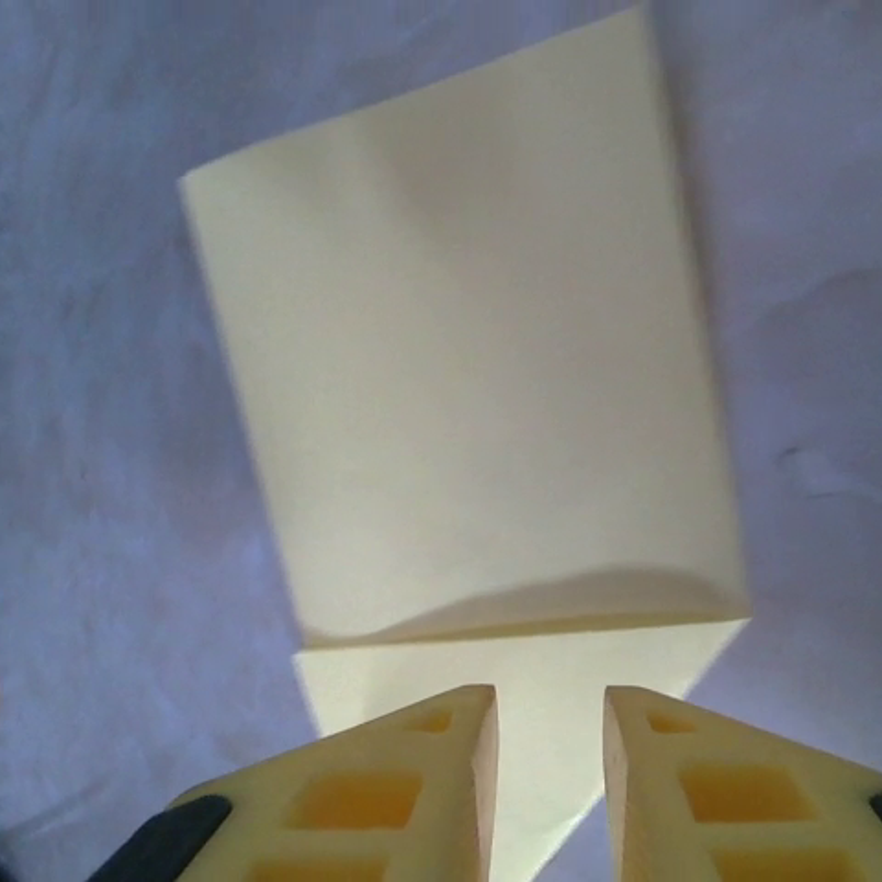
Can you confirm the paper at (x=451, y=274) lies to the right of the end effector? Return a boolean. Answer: false
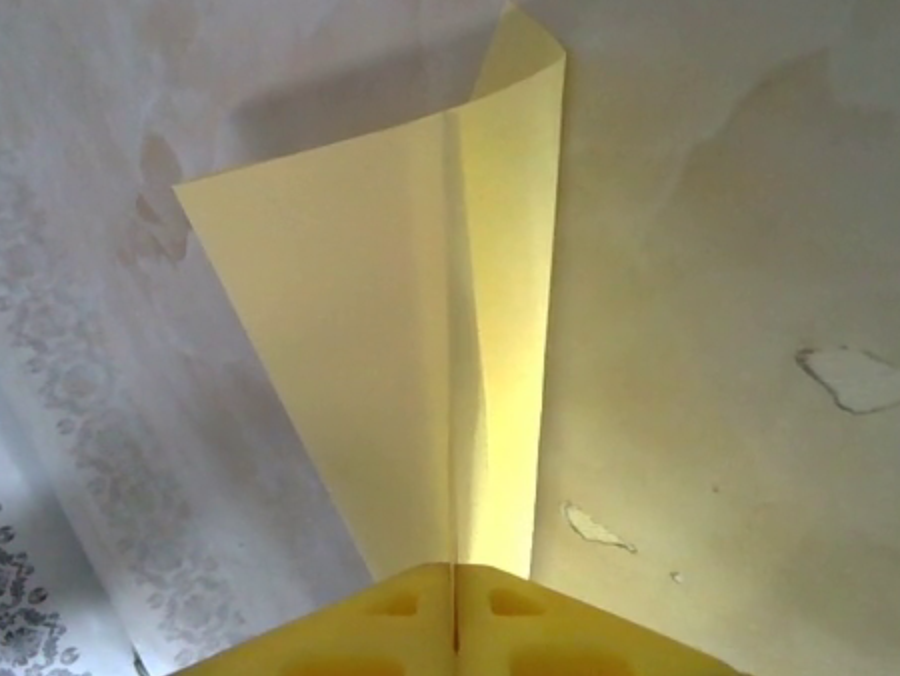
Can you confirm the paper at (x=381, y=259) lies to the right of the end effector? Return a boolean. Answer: false
